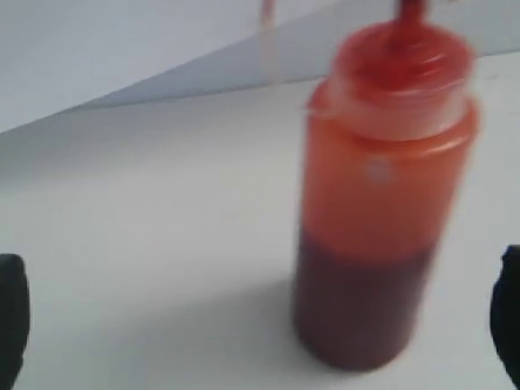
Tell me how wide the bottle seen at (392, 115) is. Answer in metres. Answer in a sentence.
From the image, the width of the bottle seen at (392, 115) is estimated at 0.063m.
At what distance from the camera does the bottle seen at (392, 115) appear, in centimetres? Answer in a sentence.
The bottle seen at (392, 115) sits 20.7cm from the camera.
